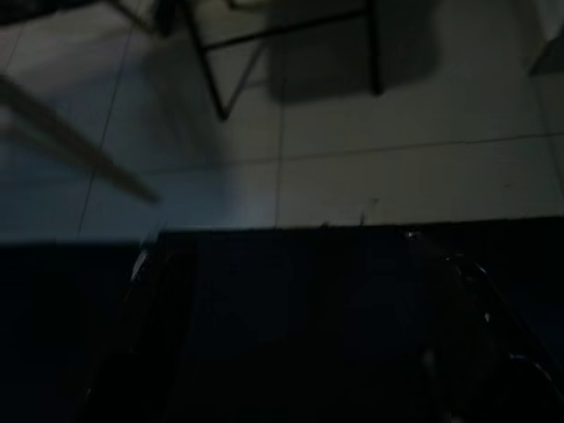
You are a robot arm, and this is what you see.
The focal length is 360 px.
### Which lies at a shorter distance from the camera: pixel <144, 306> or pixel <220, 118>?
Pixel <144, 306>

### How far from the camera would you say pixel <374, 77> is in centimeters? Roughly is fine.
Approximately 86 cm

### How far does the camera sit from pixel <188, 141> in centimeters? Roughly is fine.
Approximately 96 cm

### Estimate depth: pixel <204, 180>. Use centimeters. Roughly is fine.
Approximately 91 cm

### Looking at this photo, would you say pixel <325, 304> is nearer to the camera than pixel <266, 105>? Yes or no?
Yes

